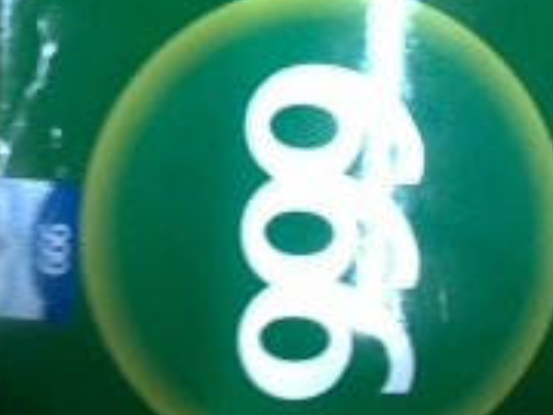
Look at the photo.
Question: Does the photo show a green box? Reply YES or NO.
Answer: YES

Question: How far is pixel <32, 176> from me, looking through this camera? Roughly is fine. Tell me briefly.
Answer: Maybe 7 centimetres.

Question: Please report the distance between the lens and pixel <327, 351>. Roughly is fine. Answer in a sentence.
Answer: The depth is 8 centimetres.

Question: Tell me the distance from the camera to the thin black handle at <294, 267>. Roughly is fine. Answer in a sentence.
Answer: I can't answer that: there isn't a thin black handle in the photo.

